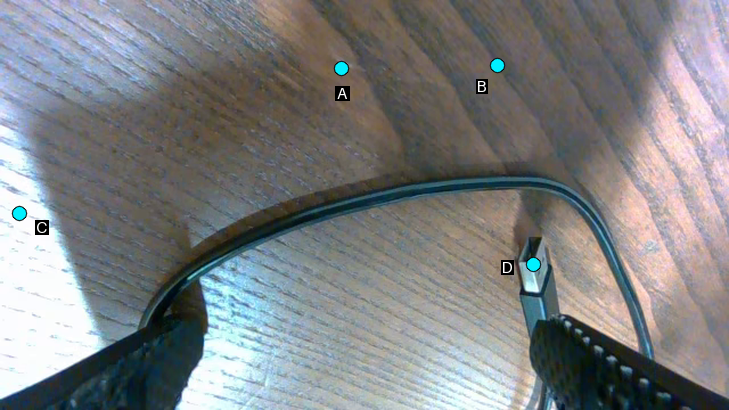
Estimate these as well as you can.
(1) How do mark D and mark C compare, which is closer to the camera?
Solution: Mark C.
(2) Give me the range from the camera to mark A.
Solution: 8.0 centimeters.
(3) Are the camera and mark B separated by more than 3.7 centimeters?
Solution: Yes.
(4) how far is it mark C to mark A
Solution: 7.3 centimeters.
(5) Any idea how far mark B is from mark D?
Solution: 5.7 centimeters.
